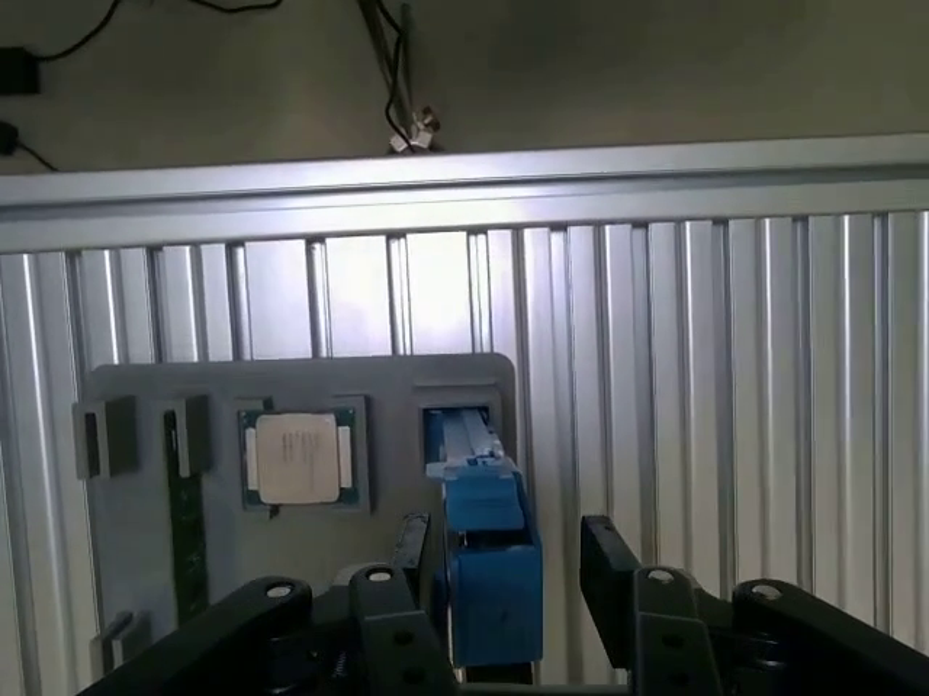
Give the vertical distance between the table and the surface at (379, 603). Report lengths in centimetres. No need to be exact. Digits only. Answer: 19
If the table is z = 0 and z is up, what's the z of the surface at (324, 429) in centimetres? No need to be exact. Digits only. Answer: 2
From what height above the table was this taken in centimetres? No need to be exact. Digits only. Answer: 28
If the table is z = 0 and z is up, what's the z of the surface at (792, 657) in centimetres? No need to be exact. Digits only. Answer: 19
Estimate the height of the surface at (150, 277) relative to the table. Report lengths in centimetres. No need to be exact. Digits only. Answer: 0
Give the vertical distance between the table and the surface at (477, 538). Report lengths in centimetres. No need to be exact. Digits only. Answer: 16
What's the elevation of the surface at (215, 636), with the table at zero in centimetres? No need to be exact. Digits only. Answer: 19
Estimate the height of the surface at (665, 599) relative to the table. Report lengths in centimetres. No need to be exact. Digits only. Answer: 19
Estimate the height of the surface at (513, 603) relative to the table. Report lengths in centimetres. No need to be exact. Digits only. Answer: 16
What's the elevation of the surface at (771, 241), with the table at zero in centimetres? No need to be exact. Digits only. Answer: 0
